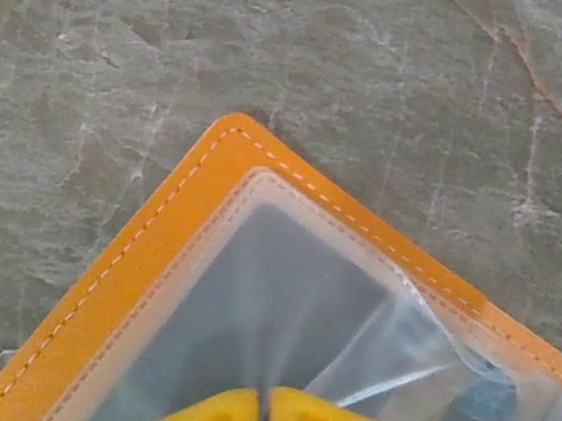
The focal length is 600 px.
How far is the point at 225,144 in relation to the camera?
4.53 inches

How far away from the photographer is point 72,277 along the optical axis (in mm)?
109

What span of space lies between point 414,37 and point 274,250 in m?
0.05

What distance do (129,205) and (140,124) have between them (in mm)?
16

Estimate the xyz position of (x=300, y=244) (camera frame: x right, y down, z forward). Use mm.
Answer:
(4, 6, 111)

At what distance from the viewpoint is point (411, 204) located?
113 millimetres

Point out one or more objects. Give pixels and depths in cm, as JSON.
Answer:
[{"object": "tabletop", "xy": [0, 17], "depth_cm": 12.1}]

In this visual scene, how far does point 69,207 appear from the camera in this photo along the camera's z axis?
11.2 cm

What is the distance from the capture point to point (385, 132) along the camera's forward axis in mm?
116

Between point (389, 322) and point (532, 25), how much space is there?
0.223 feet

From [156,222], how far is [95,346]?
0.97 inches

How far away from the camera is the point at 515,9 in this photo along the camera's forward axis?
0.404 ft

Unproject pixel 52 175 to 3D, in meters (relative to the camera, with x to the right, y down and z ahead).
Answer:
(-0.044, -0.007, 0.113)

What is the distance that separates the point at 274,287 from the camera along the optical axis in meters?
0.11

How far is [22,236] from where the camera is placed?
110 mm
